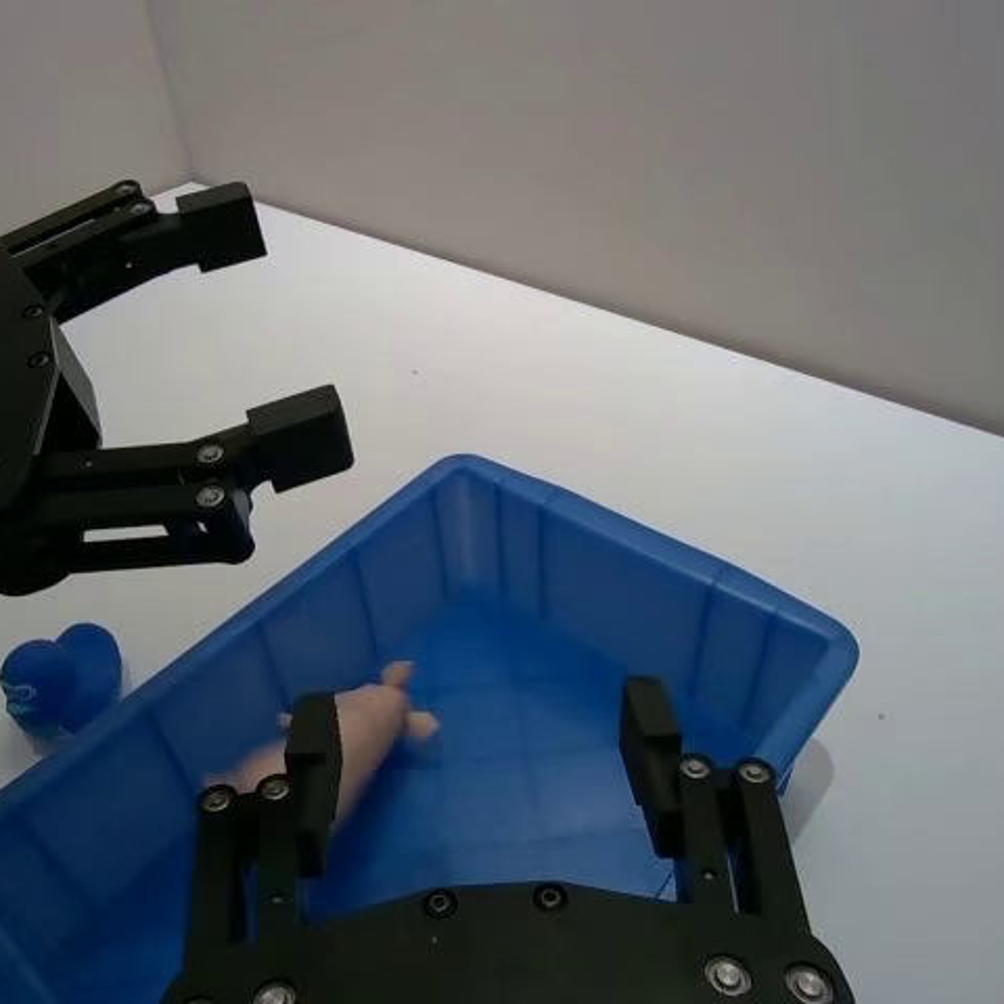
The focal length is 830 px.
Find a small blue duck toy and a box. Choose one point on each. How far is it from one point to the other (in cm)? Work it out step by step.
Small blue duck toy: at (59, 678), depth ≈ 32.7 cm
Box: at (628, 549), depth ≈ 31.0 cm
Offset across the image ≈ 22.9 cm
Depth offset = 32.7 - 31.0 = 1.7 cm
Distance = √(offset across the image² + depth offset²) = √(22.9² + 1.7²) = 23.0 cm
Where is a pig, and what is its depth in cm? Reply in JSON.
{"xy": [379, 724], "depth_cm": 30.8}
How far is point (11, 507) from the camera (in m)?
0.148
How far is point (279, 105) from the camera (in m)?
0.713
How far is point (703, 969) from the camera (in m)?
0.103
